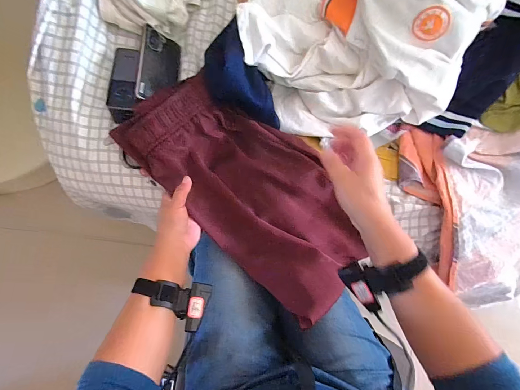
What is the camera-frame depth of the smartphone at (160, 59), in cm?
52.5
